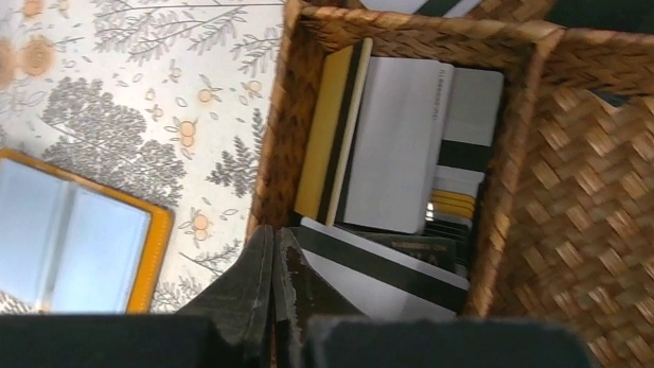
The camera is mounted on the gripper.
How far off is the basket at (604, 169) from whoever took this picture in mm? 214 millimeters
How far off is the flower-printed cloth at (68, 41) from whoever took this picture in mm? 327 millimeters
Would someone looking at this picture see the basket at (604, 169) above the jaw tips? Yes
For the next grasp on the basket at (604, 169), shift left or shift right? Right
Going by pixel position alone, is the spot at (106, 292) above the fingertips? No
